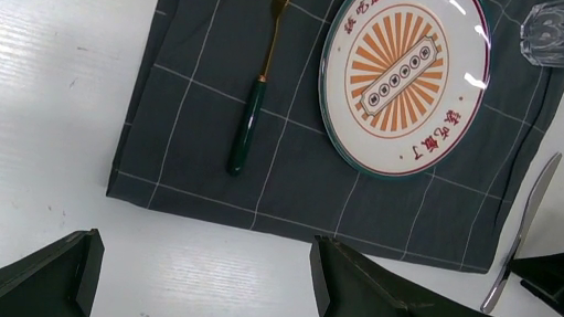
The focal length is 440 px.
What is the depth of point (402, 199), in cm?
46.2
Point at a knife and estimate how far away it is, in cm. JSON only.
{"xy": [538, 191], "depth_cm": 54.2}
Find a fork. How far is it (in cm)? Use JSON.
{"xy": [280, 0], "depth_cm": 35.6}
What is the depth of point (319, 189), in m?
0.420
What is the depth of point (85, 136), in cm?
33.6
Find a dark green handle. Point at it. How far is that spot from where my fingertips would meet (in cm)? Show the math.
Where the fingertips would meet: pixel (203, 243), depth ≈ 14.9 cm
Dark green handle: pixel (244, 136), depth ≈ 37.3 cm
Ahead = object depth - fingertip depth = 37.3 - 14.9 = 22.4 cm
Right of the fingertips ≈ 2.6 cm
Down from the fingertips ≈ -6.7 cm
Distance = √(ahead² + right² + down²) = √(22.4² + 2.6² + (-6.7)²) = 23.5 cm
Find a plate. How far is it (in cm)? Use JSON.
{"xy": [403, 77], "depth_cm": 41.9}
